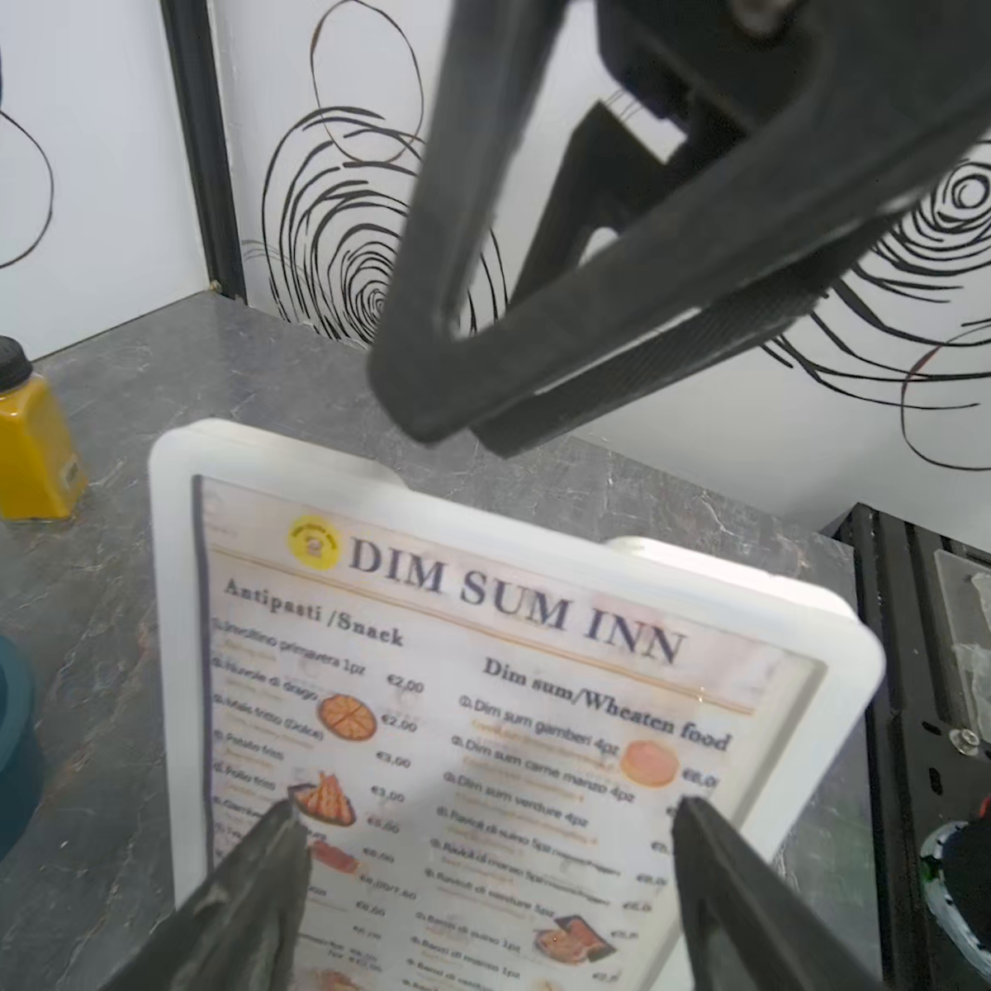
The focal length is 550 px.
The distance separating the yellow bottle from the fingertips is 36.8 centimetres.
